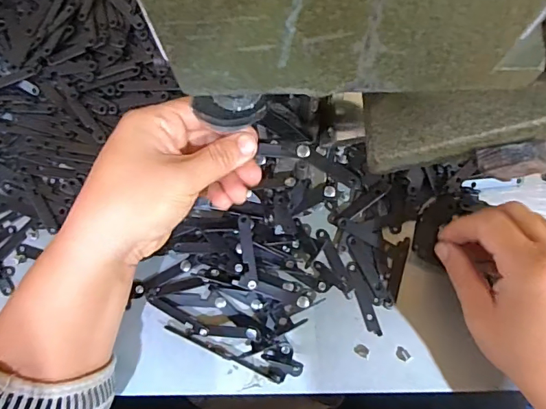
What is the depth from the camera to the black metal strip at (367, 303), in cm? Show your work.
Edges: (353, 262), (378, 336)
Actual span across the line of sight ≈ 5.7 cm
Span in pixels = √((378 − 353)² + (336 − 262)²) = 78 px
Focal length ≈ 460 px
Distance = focal length × actual span ÷ span in pixels = 460 × 5.7 ÷ 78 = 33.6 cm
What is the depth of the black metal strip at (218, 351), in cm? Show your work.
Edges: (165, 328), (284, 379)
Actual span across the line of sight ≈ 9.0 cm
Span in pixels = √((284 − 165)² + (379 − 328)²) = 129 px
Distance = focal length × actual span ÷ span in pixels = 460 × 9.0 ÷ 129 = 32.1 cm
